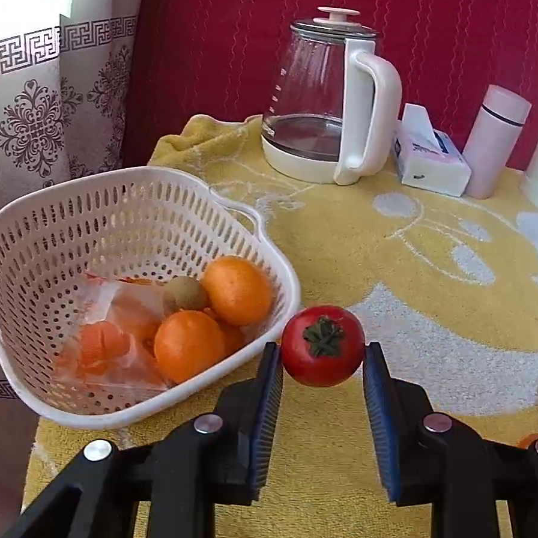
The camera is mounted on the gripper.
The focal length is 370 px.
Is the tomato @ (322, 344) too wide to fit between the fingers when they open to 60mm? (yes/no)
No
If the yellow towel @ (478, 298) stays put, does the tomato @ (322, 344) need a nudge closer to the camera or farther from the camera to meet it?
Farther
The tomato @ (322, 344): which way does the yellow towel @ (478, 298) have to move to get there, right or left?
Left
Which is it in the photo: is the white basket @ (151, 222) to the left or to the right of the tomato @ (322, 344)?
Left
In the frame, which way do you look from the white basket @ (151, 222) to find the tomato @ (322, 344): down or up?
Down
